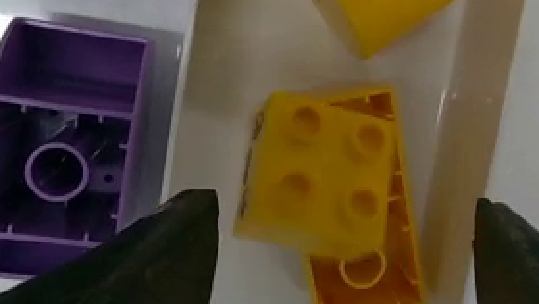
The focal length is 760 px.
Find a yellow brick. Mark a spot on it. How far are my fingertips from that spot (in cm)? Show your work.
Where the fingertips would meet: pixel (340, 212), depth ≈ 14.9 cm
Yellow brick: pixel (318, 170), depth ≈ 20.1 cm
Ahead = object depth - fingertip depth = 20.1 - 14.9 = 5.2 cm
Right of the fingertips ≈ -0.8 cm
Down from the fingertips ≈ -0.5 cm
Straight-line distance = √(ahead² + right² + down²) = √(5.2² + (-0.8)² + (-0.5)²) = 5.3 cm
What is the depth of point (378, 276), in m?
0.208
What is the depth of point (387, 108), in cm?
20.4
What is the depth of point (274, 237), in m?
0.203
